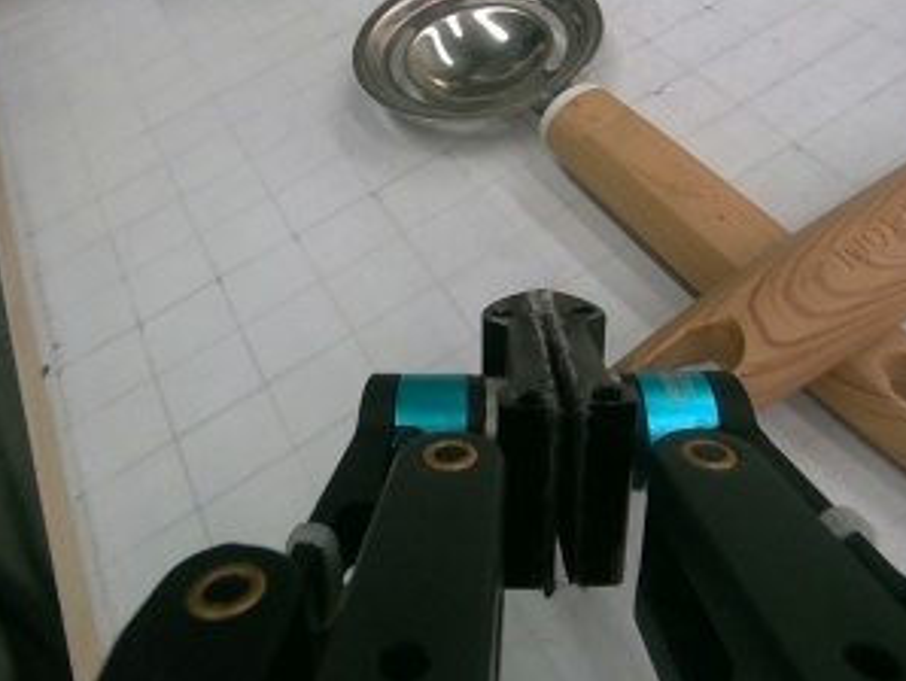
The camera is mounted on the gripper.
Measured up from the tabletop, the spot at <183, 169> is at 0.000m.
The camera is 0.127m above the tabletop.
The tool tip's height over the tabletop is 0.030m.
